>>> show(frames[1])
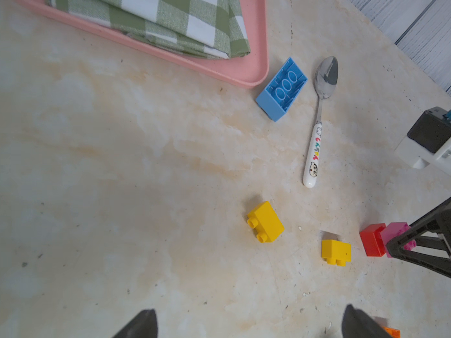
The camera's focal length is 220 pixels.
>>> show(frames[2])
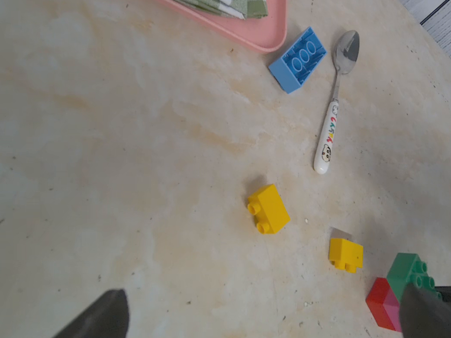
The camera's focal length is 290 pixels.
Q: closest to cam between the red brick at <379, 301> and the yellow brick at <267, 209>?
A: The yellow brick.
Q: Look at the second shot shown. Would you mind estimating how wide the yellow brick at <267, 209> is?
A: 0.026 meters.
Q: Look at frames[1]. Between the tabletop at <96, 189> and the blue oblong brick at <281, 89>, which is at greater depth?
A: The blue oblong brick.
